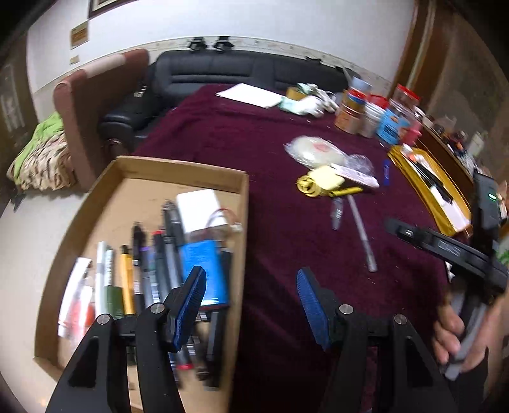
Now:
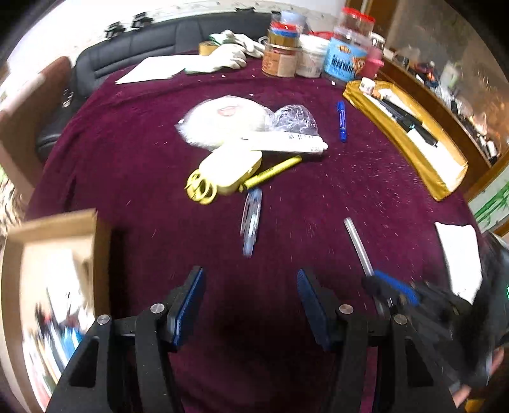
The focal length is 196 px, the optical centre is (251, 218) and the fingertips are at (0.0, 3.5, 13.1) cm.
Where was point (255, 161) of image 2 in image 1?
[340, 181]
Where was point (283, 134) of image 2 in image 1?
[354, 171]
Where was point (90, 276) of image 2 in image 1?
[240, 216]
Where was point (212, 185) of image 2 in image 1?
[316, 187]
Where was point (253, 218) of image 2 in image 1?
[339, 212]
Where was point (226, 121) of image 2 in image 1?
[320, 153]
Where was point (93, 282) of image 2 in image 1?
[245, 219]
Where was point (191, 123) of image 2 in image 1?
[295, 147]
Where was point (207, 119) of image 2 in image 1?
[307, 148]
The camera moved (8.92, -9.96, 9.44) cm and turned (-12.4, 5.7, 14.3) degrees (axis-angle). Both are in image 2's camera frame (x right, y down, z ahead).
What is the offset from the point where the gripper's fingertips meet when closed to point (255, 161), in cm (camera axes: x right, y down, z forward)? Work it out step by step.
Same point in image 1: (340, 181)
Lens distortion: too large to triangulate
Depth: about 20.1 cm
Right of the camera: about 0.4 cm
Down from the camera: about -6.1 cm
From the fingertips = (right, down, depth) - fingertips = (0.4, -6.1, 20.1) - (0.0, 3.5, 13.1) = (0.4, -9.6, 7.0) cm
If I closed now, would that point be between the fingertips? no
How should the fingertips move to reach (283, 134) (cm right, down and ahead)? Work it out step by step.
Same point in image 1: (354, 171)
Lens distortion: too large to triangulate
Depth: about 21.8 cm
Right of the camera: about 3.8 cm
Down from the camera: about -10.2 cm
From the fingertips = (right, down, depth) - fingertips = (3.8, -10.2, 21.8) - (0.0, 3.5, 13.1) = (3.8, -13.7, 8.7) cm
If I closed now, would that point be between the fingertips? no
